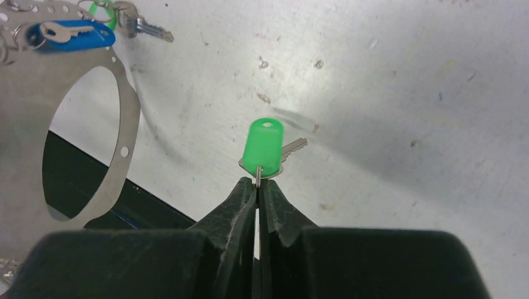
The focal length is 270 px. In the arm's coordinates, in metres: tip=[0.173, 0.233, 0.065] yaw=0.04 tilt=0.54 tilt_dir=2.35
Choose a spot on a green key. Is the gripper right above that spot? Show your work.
Green key: at (261, 156)
Spot straight below the gripper: (289, 138)
Offset right in the picture ≈ 0.000 m
Offset up in the picture ≈ 0.013 m, after correcting for the viewing angle (in raw pixels, the point is below the landing spot)
Picture right, in the arm's axes = (cos(yaw), sin(yaw)) = (cos(0.04), sin(0.04)) = (0.999, 0.040)
Picture up, in the arm's axes = (-sin(yaw), cos(yaw)) = (-0.040, 0.999)
Move = offset right · picture right + offset up · picture up = 0.000 · (0.999, 0.040) + 0.013 · (-0.040, 0.999) = (-0.001, 0.013) m
Goal = tip + move = (0.173, 0.233) + (-0.001, 0.013) = (0.172, 0.246) m
Distance to move = √((-0.001)² + 0.013²) = 0.013 m
Lined up (within 0.02 m)? 0.013 < 0.02, so yes
